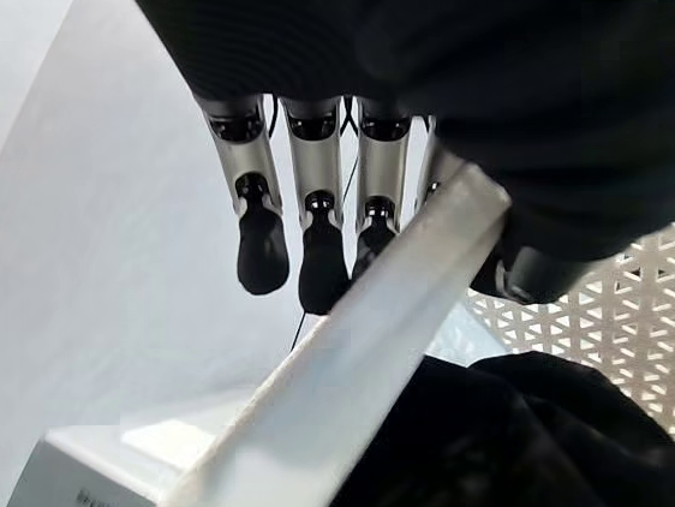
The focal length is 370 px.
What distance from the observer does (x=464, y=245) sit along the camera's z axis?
0.090 metres

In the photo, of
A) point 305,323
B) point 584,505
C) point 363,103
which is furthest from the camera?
point 305,323

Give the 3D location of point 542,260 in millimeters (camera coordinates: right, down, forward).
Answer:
(53, 2, 95)

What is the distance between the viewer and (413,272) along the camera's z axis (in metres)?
0.087

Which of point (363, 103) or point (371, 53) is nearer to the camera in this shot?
point (371, 53)

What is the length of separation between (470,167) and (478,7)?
0.052 meters

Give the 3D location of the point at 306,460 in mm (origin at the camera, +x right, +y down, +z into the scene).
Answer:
(-6, 38, 67)

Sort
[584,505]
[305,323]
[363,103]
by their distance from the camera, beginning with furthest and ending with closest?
[305,323]
[363,103]
[584,505]

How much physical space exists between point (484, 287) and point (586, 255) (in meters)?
0.038

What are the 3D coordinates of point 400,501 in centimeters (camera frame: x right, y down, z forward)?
(1.7, 6.5, 9.5)

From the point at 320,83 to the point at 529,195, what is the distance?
48mm

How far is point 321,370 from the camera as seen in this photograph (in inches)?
3.20

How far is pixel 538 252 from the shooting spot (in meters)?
0.093

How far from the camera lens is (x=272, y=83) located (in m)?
0.078

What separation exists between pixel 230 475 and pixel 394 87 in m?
0.076

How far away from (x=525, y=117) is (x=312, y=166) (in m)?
0.088

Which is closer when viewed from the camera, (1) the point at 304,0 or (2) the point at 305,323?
(1) the point at 304,0

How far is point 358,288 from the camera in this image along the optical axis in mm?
87

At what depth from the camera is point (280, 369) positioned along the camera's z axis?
3.28 inches

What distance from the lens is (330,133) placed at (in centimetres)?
12.4

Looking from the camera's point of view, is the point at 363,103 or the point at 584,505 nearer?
the point at 584,505

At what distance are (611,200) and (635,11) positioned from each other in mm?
37

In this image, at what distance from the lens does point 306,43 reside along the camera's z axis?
6.3 centimetres
